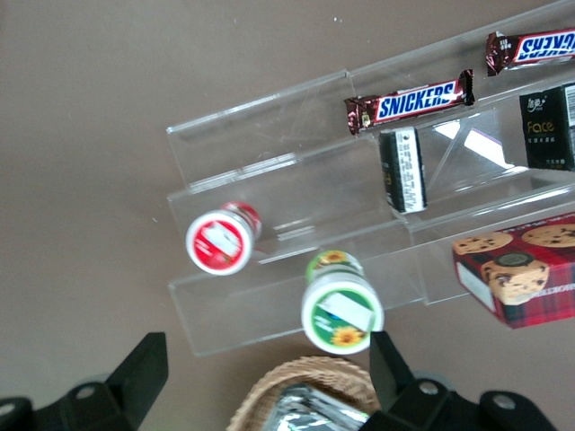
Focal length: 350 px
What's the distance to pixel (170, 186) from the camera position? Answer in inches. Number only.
18.3
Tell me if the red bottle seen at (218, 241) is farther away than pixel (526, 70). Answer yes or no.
No.
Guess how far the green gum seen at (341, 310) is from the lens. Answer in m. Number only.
0.234
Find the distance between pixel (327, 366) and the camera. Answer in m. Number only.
0.464
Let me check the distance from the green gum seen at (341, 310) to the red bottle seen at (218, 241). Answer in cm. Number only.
12.1
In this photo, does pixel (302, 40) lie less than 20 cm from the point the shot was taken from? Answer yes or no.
No.
